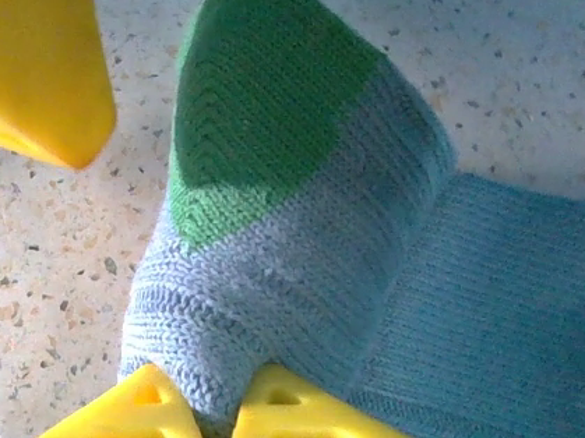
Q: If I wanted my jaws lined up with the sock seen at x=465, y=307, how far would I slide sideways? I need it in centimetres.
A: Right by 5.6 cm
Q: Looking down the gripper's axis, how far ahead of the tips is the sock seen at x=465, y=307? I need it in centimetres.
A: ~3.3 cm
